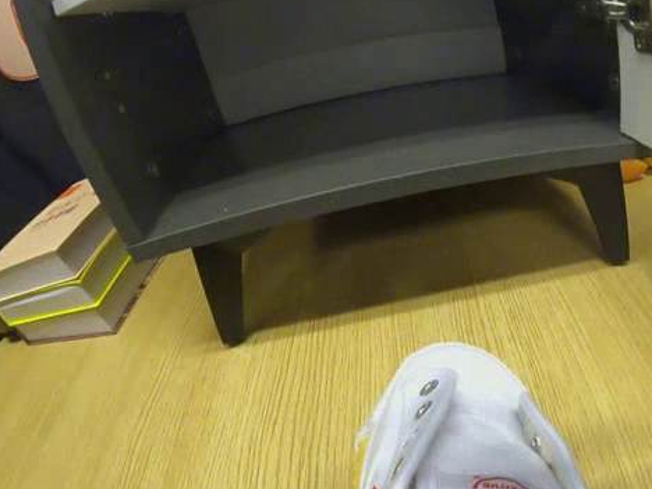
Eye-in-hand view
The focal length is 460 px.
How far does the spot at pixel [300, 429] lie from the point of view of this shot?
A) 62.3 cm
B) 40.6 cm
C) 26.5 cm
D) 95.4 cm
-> C)
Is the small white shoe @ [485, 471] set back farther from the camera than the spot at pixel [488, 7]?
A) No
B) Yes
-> A)
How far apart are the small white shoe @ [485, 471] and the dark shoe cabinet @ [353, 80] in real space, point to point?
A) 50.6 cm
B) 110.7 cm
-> A)
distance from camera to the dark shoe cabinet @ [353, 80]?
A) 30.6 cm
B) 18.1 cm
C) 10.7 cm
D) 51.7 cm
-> D)
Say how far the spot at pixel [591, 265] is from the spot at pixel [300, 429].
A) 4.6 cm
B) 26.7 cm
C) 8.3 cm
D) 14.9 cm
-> B)
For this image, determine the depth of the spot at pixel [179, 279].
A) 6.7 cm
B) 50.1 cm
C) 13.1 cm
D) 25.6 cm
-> B)
